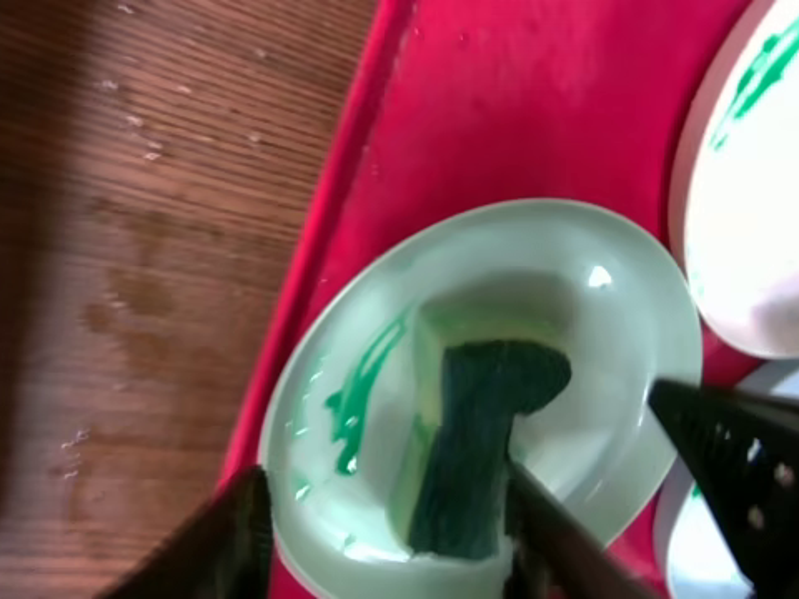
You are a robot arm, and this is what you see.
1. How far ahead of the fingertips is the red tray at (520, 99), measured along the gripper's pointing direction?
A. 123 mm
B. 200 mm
A.
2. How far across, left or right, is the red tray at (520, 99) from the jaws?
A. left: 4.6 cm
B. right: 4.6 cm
B.
